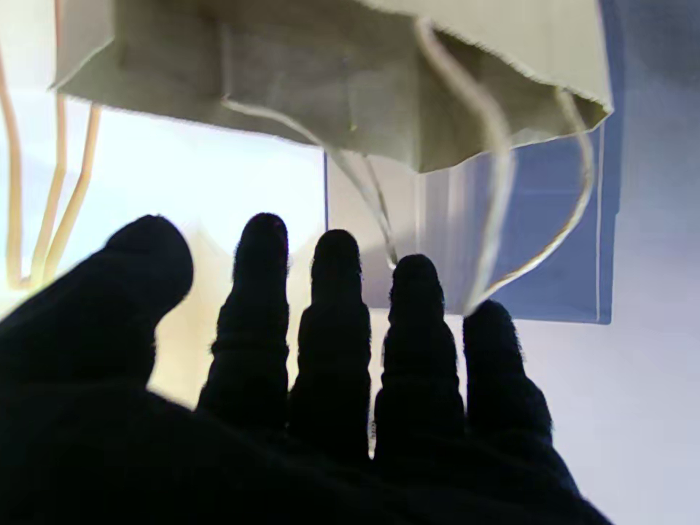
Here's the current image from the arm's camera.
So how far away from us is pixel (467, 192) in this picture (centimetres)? 49.9 cm.
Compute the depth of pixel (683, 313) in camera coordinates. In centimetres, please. 53.5 cm.
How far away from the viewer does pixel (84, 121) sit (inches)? 17.7 in.
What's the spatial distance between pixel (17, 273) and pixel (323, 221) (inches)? 14.4 in.
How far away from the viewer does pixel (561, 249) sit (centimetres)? 52.3 cm.
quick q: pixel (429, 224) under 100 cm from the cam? Yep.
